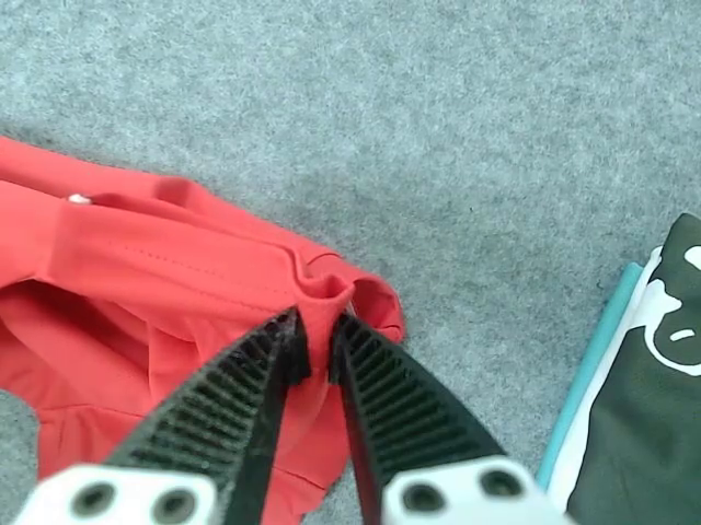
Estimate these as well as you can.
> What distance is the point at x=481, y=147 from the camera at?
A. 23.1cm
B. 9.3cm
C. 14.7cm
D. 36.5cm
A
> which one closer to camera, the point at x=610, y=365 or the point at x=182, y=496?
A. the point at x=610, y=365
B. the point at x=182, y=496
B
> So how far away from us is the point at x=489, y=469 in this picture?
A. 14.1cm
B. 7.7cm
B
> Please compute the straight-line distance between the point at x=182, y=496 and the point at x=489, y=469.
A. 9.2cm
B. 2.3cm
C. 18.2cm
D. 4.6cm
D
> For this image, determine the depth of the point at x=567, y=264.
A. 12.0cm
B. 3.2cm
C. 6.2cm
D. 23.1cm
D
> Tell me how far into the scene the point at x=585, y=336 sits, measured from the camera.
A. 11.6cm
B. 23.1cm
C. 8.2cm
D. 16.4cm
B
